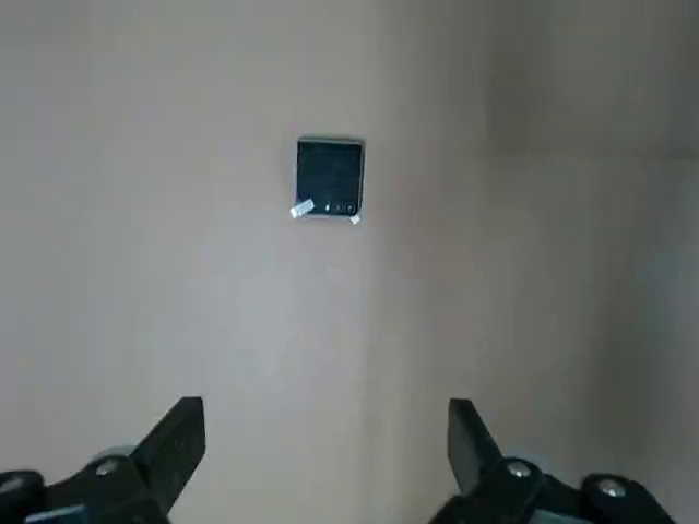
* **measured depth of the point at (3, 147):** 50.1 cm
* **the point at (369, 431) distance to camera:** 56.3 cm
* **distance from camera to the point at (206, 178):** 50.2 cm
* **the point at (86, 110) depth value:** 49.0 cm
* **the point at (454, 150) observed depth:** 49.8 cm
* **Euclidean distance the point at (454, 150) to the point at (369, 431):** 37.6 cm
* **depth reading for the point at (107, 144):** 49.7 cm
